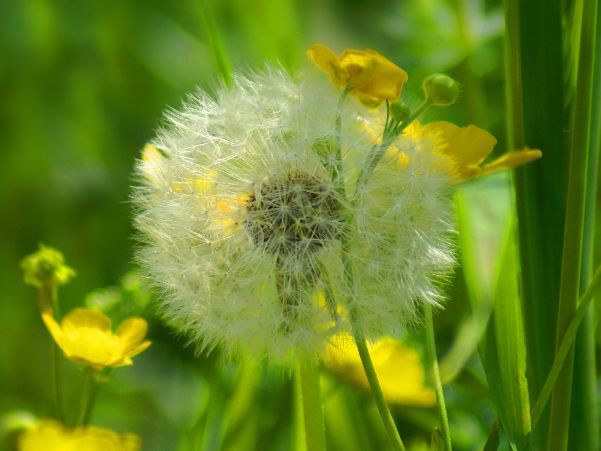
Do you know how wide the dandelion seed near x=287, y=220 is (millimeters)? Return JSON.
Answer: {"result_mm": 51}
